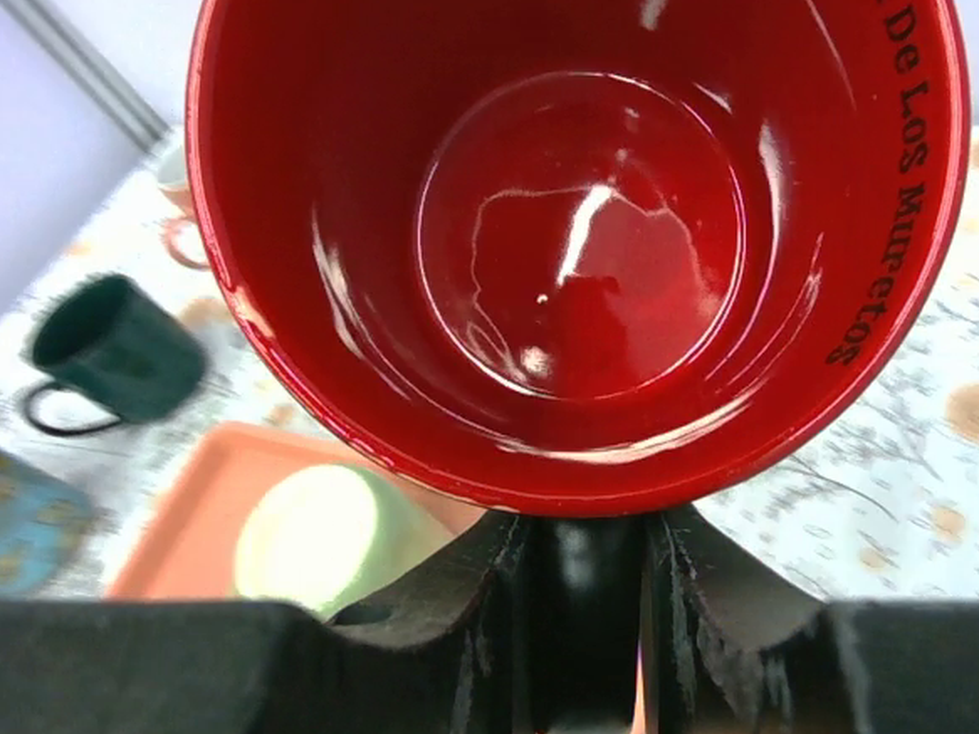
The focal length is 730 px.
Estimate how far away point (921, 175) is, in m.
0.105
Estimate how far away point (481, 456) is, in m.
0.110
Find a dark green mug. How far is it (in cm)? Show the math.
Location: (115, 353)
Endpoints: (47, 316), (152, 421)
Span in the image = sqrt((152 - 47)^2 + (421 - 316)^2) = 148 px
True span ≈ 10.4 cm
Depth = focal length * true span / span in the image = 730 * 10.4 / 148 = 51.3 cm
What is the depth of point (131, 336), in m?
0.513
